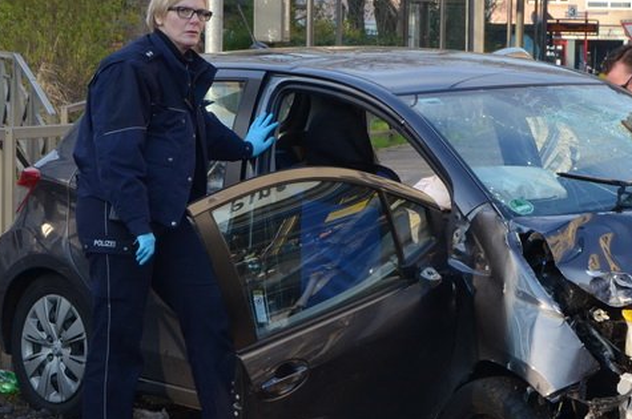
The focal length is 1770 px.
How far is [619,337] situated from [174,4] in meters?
2.17

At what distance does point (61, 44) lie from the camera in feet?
79.3

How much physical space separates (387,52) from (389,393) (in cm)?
229

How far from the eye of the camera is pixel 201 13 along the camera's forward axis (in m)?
7.03

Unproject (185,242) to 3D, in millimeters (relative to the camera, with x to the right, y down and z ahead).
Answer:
(-515, 133, 7050)

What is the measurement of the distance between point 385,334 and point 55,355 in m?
2.45

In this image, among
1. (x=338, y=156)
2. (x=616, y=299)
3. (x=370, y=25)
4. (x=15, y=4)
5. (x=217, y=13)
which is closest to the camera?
(x=616, y=299)

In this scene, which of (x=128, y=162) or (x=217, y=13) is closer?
(x=128, y=162)

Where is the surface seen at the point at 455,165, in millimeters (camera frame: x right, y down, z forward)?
(546, -172, 6893)

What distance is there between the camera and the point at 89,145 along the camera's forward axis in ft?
23.1

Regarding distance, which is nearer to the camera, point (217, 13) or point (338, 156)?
point (338, 156)

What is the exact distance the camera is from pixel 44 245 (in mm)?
8280

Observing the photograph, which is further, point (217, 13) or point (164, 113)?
point (217, 13)

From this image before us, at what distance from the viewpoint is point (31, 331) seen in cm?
848

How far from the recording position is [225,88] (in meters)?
8.04

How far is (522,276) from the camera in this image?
6.44 meters

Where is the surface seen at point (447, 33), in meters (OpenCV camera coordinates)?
(2.51, -3.35, 33.72)

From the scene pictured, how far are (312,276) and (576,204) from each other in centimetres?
120

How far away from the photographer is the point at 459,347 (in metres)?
6.69

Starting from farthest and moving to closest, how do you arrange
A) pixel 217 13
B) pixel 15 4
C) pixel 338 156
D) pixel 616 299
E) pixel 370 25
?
pixel 370 25, pixel 15 4, pixel 217 13, pixel 338 156, pixel 616 299

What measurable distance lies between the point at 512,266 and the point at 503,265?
5 cm

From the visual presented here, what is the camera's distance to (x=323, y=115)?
25.3 ft

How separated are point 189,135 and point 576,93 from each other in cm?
189
